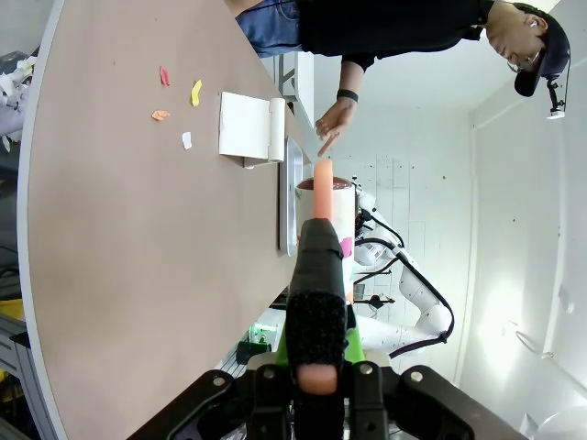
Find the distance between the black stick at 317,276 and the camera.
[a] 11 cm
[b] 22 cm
a
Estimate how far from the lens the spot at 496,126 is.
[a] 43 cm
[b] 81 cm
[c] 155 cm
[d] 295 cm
d
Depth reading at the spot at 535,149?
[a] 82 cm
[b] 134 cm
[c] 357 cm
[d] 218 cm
d
